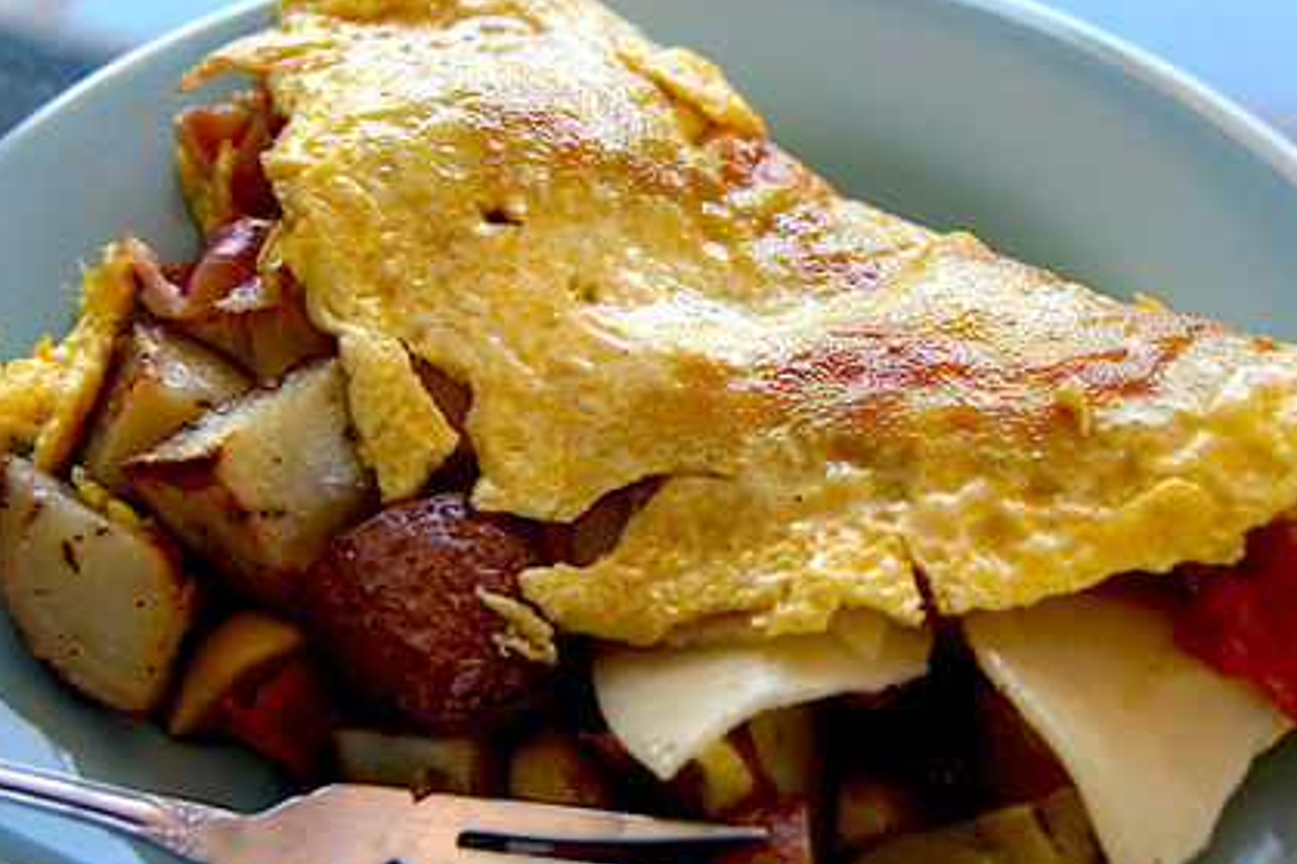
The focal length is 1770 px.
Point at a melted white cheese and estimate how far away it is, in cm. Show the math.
Location: (744, 682)
Endpoints: (605, 713), (930, 642)
Size in pixels = sqrt((930 - 605)^2 + (713 - 642)^2) = 333 px
Real size: about 4.3 cm
Depth = focal length * real size / size in pixels = 1770 * 4.3 / 333 = 22.9 cm
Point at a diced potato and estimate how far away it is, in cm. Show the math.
Location: (91, 589)
Endpoints: (1, 466), (168, 692)
Size in pixels = sqrt((168 - 1)^2 + (692 - 466)^2) = 281 px
Real size: about 4.0 cm
Depth = focal length * real size / size in pixels = 1770 * 4.0 / 281 = 25.2 cm
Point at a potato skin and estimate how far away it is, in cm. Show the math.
Location: (428, 611)
Endpoints: (354, 528), (521, 716)
Size in pixels = sqrt((521 - 354)^2 + (716 - 528)^2) = 251 px
Real size: about 3.4 cm
Depth = focal length * real size / size in pixels = 1770 * 3.4 / 251 = 24.0 cm
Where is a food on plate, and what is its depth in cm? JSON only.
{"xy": [688, 475], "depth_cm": 24.3}
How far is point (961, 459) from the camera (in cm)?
23.7
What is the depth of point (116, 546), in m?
0.249
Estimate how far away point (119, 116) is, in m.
0.306
